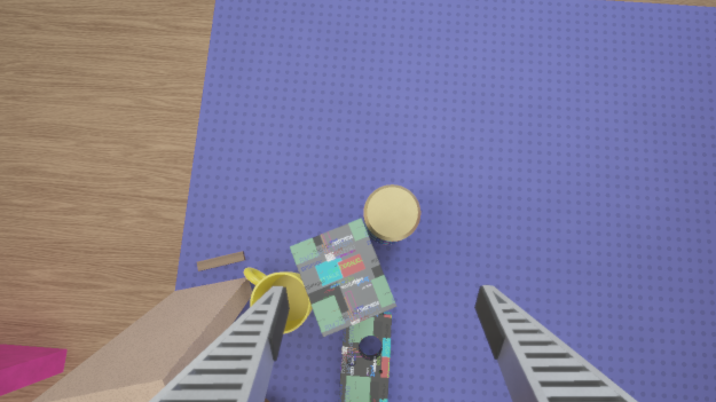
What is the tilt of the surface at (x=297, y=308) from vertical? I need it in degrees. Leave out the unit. 90
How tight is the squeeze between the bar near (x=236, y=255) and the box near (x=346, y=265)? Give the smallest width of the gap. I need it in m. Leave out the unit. 0.12
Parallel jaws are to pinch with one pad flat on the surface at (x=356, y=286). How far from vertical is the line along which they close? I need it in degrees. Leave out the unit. 0
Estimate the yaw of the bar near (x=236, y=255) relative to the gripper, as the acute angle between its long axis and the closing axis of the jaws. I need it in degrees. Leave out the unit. 13
